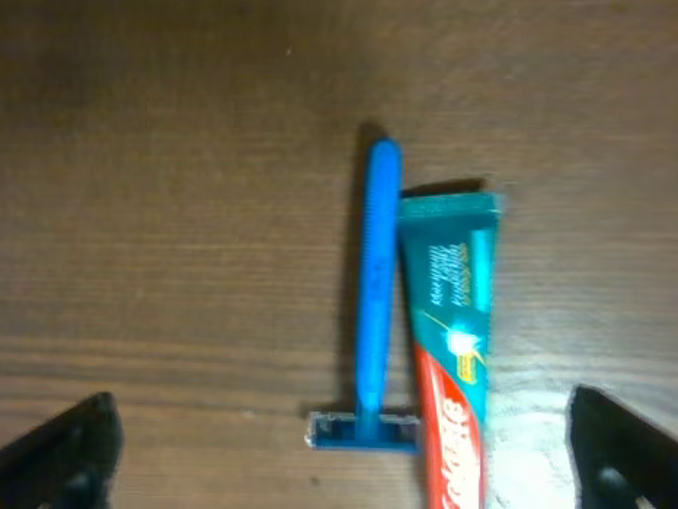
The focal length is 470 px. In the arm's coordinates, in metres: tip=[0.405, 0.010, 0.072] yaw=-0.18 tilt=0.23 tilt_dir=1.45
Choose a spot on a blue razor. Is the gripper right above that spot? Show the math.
Blue razor: pixel (363, 431)
Where the gripper would land: (331, 296)
Error right in the picture ≈ 0.012 m
Error up in the picture ≈ -0.049 m
Picture right, in the arm's axes = (cos(yaw), sin(yaw)) = (cos(-0.18), sin(-0.18)) = (0.984, -0.179)
Picture up, in the arm's axes = (-sin(yaw), cos(yaw)) = (0.179, 0.984)
Move = error right · picture right + error up · picture up = 0.012 · (0.984, -0.179) + (-0.049) · (0.179, 0.984) = (0.003, -0.050) m
Target = tip + move = (0.405, 0.010) + (0.003, -0.050) = (0.408, -0.040) m
Length of the move = √(0.003² + (-0.050)²) = 0.050 m
Lined up (within 0.02 m)? 0.050 ≥ 0.02, so no
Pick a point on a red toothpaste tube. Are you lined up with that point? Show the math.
Red toothpaste tube: pixel (450, 223)
Where the gripper would land: (331, 296)
Error right in the picture ≈ 0.040 m
Error up in the picture ≈ 0.030 m
Picture right, in the arm's axes = (cos(yaw), sin(yaw)) = (cos(-0.18), sin(-0.18)) = (0.984, -0.179)
Picture up, in the arm's axes = (-sin(yaw), cos(yaw)) = (0.179, 0.984)
Move = error right · picture right + error up · picture up = 0.040 · (0.984, -0.179) + 0.030 · (0.179, 0.984) = (0.045, 0.022) m
Target = tip + move = (0.405, 0.010) + (0.045, 0.022) = (0.450, 0.032) m
Length of the move = √(0.045² + 0.022²) = 0.050 m
Lined up (within 0.02 m)? 0.050 ≥ 0.02, so no
